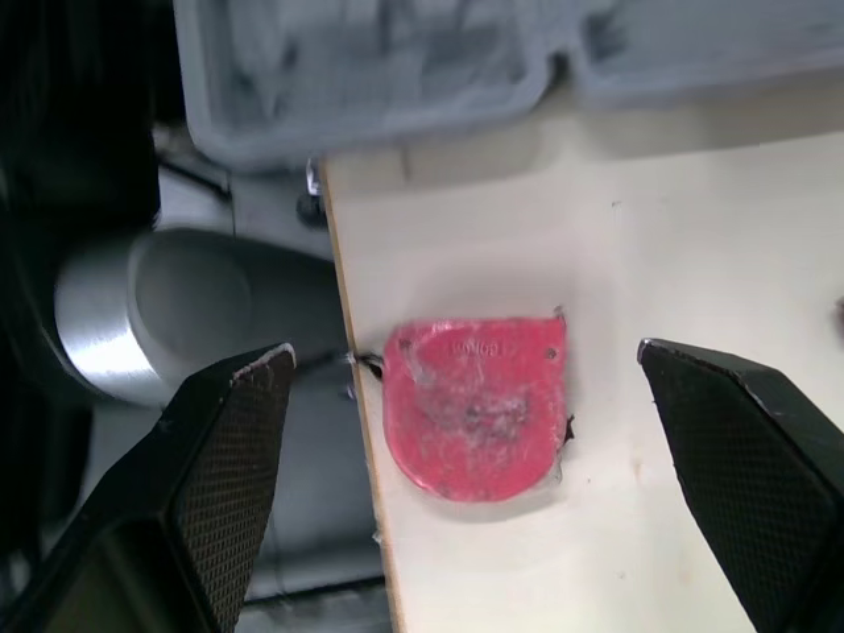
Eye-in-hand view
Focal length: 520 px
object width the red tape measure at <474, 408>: 6 centimeters.
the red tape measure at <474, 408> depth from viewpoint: 16 centimeters.
